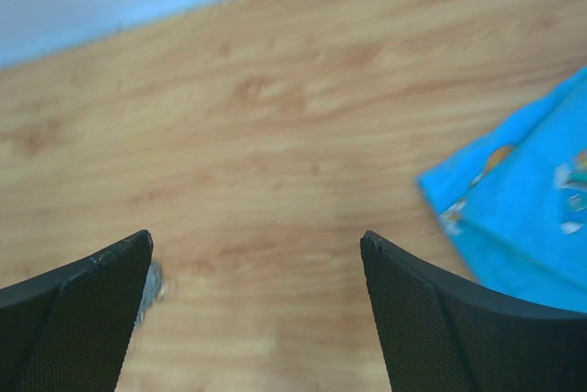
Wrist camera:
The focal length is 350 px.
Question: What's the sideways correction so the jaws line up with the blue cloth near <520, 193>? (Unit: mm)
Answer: It comes to 183 mm to the right.

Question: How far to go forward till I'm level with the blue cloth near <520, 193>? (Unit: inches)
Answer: Close to 3.0 in.

